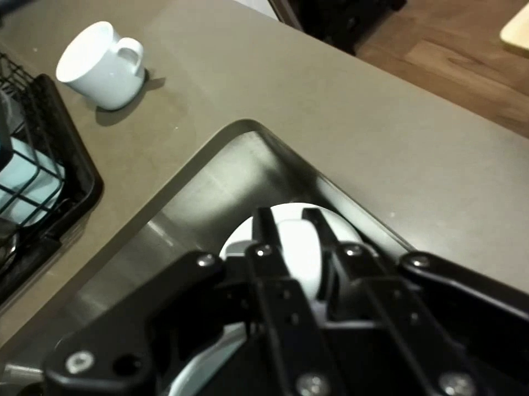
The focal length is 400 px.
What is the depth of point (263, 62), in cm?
40.5
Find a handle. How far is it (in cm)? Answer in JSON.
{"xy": [129, 47], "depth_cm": 45.0}
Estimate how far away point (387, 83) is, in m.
0.31
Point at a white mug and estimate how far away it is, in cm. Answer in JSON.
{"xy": [100, 65], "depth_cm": 45.4}
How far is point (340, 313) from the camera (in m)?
0.13
